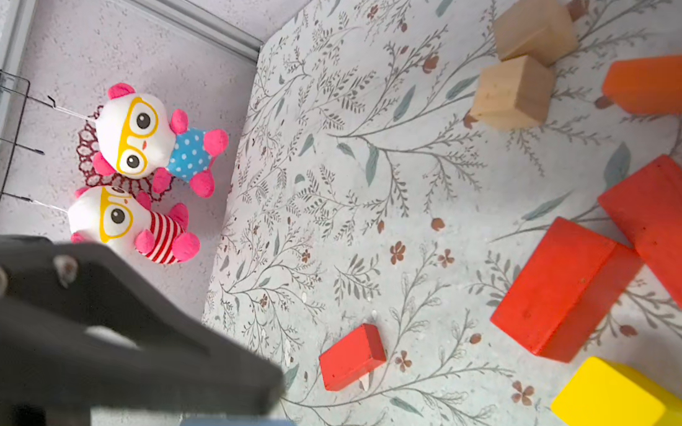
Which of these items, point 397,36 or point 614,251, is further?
point 397,36

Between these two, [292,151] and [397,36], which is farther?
[292,151]

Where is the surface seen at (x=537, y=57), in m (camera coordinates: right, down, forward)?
(0.110, -0.084, 0.295)

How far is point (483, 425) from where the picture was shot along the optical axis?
0.261 meters

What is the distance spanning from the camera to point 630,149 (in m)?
0.257

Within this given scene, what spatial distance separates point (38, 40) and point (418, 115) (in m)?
0.568

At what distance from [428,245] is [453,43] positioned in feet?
0.504

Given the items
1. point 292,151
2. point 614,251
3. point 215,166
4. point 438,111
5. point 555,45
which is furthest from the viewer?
point 215,166

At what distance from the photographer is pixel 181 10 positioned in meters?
0.679

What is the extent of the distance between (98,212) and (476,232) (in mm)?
472

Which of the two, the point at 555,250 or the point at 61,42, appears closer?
the point at 555,250

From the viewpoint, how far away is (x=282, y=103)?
1.966 feet

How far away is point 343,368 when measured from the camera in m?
0.341

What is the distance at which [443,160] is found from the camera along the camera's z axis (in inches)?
13.60

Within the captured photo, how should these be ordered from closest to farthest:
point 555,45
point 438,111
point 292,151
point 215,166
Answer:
point 555,45 < point 438,111 < point 292,151 < point 215,166

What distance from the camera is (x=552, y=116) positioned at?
0.292m

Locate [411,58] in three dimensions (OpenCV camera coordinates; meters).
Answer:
(0.055, -0.125, 0.408)

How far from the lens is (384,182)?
1.274 ft

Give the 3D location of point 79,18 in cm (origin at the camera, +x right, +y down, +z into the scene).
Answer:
(-40.9, -28.8, 59.7)

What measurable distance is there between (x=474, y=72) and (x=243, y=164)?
398 millimetres

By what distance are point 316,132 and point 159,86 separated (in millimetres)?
343

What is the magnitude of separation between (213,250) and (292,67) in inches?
12.09

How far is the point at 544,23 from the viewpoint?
28.0 cm
